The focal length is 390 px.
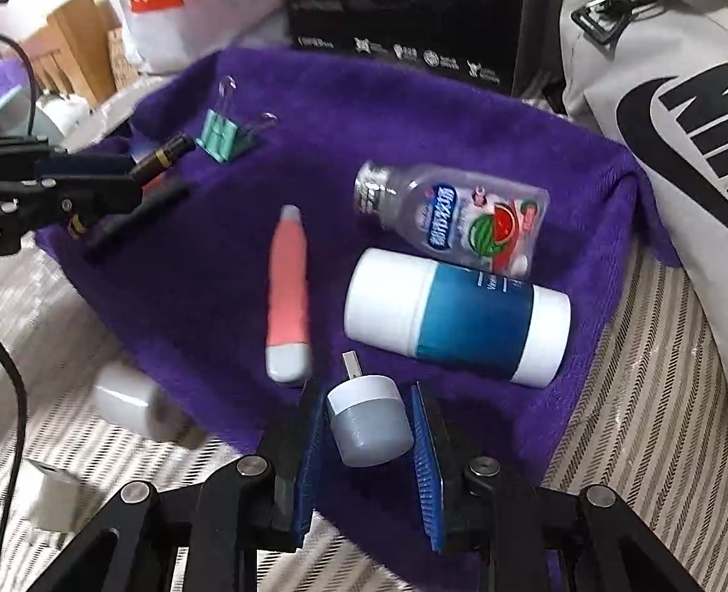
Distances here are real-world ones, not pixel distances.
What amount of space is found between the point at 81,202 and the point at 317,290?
0.118 meters

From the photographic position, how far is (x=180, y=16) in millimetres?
252

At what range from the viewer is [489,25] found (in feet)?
0.667

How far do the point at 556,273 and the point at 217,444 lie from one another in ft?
0.534

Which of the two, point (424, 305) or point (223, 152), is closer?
point (424, 305)

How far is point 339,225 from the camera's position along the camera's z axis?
189mm

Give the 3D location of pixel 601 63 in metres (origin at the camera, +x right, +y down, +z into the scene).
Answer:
(0.132, -0.129, 0.157)

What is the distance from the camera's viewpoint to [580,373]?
108 millimetres

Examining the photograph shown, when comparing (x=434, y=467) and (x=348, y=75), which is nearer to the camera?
(x=434, y=467)

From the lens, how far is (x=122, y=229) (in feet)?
0.654

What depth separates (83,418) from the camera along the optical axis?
0.506 feet

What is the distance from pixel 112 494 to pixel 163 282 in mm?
112

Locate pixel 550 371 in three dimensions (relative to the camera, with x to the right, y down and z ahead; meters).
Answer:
(0.060, 0.025, 0.113)

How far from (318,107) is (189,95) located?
119 mm

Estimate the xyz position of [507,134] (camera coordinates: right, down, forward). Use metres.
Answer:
(0.078, -0.088, 0.188)

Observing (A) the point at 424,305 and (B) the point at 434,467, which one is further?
(A) the point at 424,305

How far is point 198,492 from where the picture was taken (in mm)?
71

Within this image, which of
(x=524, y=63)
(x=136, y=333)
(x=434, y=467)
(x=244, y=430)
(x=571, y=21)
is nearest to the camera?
(x=434, y=467)

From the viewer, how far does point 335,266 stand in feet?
0.580

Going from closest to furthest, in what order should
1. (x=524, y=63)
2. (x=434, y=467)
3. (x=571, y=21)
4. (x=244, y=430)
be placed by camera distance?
(x=434, y=467) < (x=244, y=430) < (x=571, y=21) < (x=524, y=63)

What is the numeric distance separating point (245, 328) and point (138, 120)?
205 mm

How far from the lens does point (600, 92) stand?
0.534 feet

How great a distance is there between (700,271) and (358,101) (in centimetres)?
21.9
